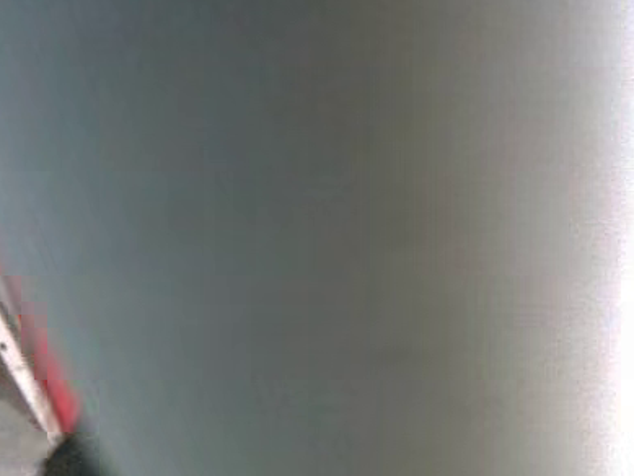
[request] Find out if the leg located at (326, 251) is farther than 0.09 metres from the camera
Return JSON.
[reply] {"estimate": false}
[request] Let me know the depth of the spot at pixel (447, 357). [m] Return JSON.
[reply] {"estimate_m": 0.045}
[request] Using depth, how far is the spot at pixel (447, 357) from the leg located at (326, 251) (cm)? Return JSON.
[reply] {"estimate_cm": 1.2}
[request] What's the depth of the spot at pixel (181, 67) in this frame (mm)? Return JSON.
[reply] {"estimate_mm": 38}
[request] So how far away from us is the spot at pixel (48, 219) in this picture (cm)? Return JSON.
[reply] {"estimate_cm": 4.5}
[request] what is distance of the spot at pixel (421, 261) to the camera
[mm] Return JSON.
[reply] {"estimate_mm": 42}
